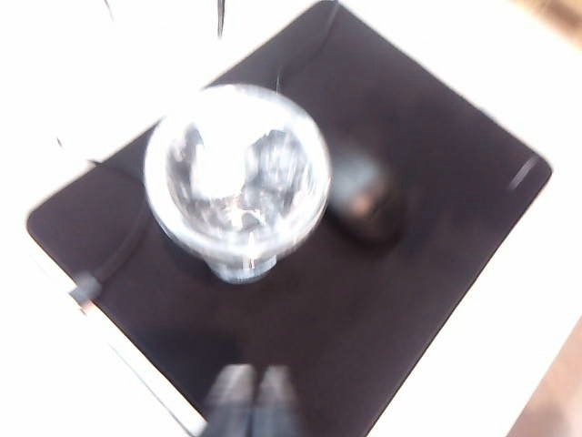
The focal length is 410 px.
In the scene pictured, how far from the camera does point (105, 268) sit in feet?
0.938

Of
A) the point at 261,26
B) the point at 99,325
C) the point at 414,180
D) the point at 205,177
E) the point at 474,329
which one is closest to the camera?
the point at 205,177

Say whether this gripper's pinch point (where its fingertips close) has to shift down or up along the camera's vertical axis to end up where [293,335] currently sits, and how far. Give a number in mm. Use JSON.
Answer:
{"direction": "down", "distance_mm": 43}

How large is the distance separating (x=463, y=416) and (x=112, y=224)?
0.916ft

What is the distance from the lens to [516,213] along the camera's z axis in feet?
1.149

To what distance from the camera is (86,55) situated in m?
0.352

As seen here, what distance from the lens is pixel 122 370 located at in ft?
0.828

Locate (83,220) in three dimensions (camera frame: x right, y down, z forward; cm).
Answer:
(-15.4, 0.1, 29.6)

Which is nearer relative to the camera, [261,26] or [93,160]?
[93,160]

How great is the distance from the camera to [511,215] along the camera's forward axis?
34.9 cm

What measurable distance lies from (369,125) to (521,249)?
163 mm

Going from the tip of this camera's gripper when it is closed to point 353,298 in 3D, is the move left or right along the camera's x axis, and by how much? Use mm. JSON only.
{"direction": "right", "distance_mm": 50}

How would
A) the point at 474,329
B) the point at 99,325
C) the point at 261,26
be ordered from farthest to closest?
the point at 261,26, the point at 474,329, the point at 99,325

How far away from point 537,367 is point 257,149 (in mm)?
259

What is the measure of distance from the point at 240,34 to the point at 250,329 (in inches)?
10.49

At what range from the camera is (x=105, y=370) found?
0.825 ft

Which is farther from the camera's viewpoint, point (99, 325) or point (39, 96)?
point (39, 96)

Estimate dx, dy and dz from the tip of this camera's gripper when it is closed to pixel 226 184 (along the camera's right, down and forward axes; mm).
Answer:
(-27, -56, 114)

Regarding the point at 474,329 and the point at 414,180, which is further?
the point at 414,180

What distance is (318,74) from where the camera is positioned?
0.375m

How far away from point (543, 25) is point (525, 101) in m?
0.115

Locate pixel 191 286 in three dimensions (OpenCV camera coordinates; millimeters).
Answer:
(-76, 47, 291)

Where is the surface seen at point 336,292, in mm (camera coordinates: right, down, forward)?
(28, 54, 304)

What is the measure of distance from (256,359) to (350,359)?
0.065 meters

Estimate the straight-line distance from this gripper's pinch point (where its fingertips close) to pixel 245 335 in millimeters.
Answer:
196

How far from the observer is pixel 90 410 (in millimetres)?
243

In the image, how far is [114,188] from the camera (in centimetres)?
30.9
